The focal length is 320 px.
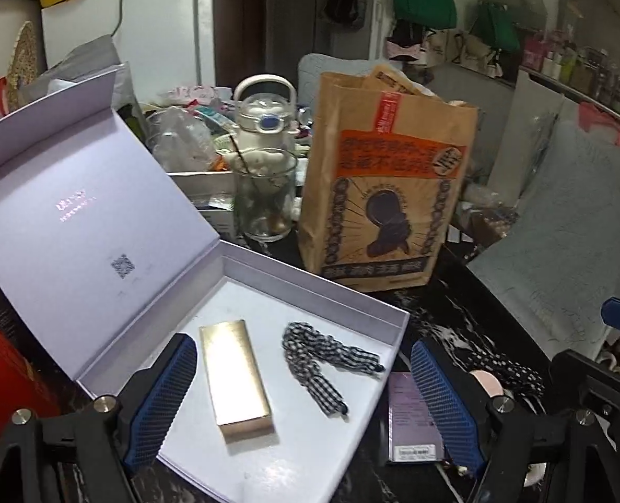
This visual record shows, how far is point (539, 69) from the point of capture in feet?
3.638

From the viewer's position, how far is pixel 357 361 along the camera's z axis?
290mm

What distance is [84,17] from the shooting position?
0.519m

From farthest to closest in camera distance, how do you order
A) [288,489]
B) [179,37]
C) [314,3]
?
[314,3] > [179,37] > [288,489]

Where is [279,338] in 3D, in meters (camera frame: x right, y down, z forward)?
(-0.032, 0.091, 0.324)

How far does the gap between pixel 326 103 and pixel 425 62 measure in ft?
6.096

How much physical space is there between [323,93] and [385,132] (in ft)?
0.208

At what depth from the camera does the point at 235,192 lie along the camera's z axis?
0.402 metres

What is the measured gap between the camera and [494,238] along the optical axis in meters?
1.369

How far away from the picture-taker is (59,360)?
0.653 feet

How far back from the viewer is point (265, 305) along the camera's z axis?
0.355m

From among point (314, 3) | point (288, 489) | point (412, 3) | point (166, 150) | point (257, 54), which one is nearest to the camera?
point (288, 489)

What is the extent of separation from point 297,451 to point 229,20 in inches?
153.97

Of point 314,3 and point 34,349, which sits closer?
point 34,349

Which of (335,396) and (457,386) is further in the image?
(335,396)

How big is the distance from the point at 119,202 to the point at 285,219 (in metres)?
0.232

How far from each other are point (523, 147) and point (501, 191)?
29.3 cm

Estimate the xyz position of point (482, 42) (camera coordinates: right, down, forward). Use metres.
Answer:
(1.272, -1.526, 1.722)

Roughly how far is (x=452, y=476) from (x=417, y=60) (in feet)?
6.560

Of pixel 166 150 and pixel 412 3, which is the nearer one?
pixel 166 150

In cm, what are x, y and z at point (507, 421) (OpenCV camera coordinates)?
(5.2, 4.4, 6.4)

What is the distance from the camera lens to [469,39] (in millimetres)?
1732

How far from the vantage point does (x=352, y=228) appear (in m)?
0.316
